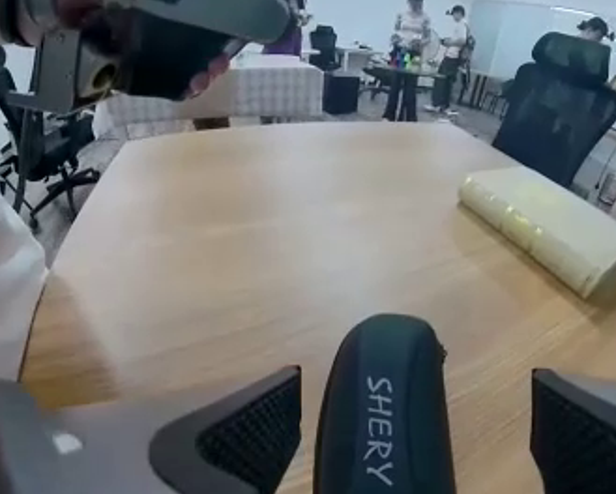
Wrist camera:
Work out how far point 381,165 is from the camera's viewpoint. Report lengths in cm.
About 45.5 centimetres.

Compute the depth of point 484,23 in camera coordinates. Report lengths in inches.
About 144.4 inches.

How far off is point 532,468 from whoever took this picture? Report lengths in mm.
About 115 millimetres.

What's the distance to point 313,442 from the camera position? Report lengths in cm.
About 16.1 centimetres.

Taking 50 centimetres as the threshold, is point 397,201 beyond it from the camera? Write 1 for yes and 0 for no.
0

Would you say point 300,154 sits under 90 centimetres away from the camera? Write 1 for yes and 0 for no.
1

